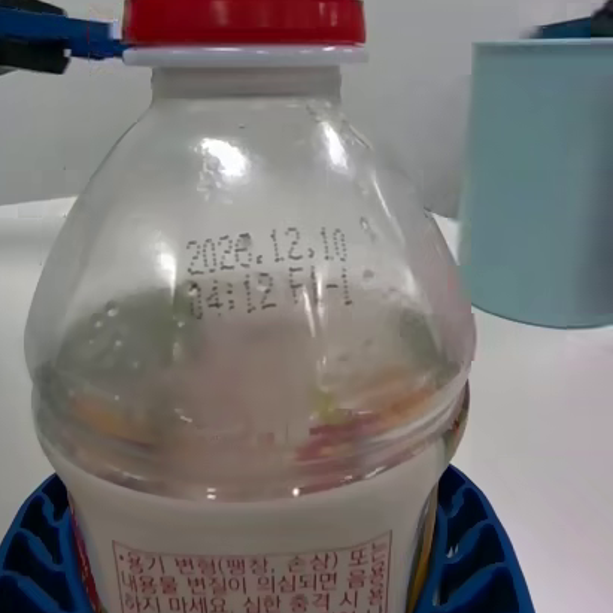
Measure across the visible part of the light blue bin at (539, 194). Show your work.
True size: about 22.0 cm
Edges: (536, 41), (536, 324)
Size in the image = 324 - 41 = 283 px
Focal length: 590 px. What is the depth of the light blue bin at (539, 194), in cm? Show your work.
Depth = focal length * true size / size in the image = 590 * 22.0 / 283 = 45.9 cm
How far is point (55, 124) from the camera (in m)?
1.334
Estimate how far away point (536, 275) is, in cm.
46.9
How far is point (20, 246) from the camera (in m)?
0.710
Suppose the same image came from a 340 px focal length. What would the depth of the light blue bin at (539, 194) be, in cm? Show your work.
Depth = focal length * true size / size in the image = 340 * 22.0 / 283 = 26.4 cm
